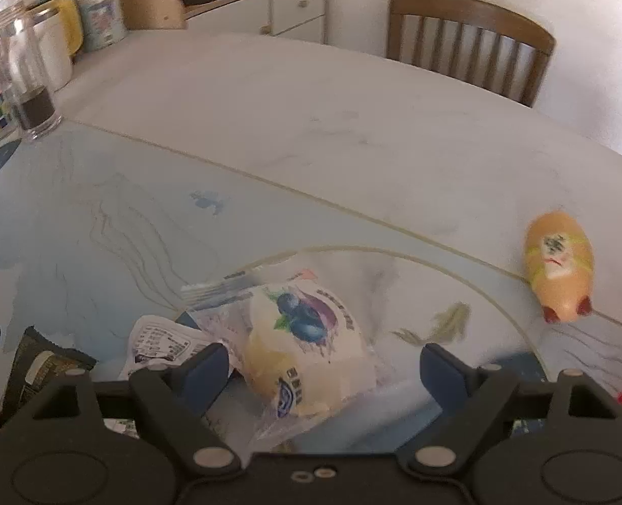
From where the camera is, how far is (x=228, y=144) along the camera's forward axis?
0.332m

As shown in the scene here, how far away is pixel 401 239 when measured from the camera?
259mm

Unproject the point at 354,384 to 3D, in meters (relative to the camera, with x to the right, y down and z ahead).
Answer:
(0.019, 0.059, 0.159)

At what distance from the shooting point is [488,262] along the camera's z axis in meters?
0.247

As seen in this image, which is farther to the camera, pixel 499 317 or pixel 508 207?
pixel 508 207

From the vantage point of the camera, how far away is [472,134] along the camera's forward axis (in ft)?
1.152

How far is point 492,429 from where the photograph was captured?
63 millimetres

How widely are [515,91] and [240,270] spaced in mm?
1006

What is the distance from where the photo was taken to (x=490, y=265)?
24.5 centimetres

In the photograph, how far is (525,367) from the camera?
195 mm

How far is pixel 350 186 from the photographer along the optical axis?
0.968ft

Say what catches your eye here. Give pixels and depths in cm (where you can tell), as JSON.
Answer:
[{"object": "clear-wrapped yellow bun", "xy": [304, 351]}, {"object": "yellow pig-shaped toy", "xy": [560, 270], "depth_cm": 19.2}]

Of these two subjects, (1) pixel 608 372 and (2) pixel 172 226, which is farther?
(2) pixel 172 226

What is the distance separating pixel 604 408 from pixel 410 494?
0.177ft

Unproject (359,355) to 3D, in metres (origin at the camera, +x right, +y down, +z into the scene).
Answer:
(0.022, 0.047, 0.166)

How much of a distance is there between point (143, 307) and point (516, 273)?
10.05 inches

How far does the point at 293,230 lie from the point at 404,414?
0.145 metres

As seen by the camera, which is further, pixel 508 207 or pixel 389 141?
pixel 389 141
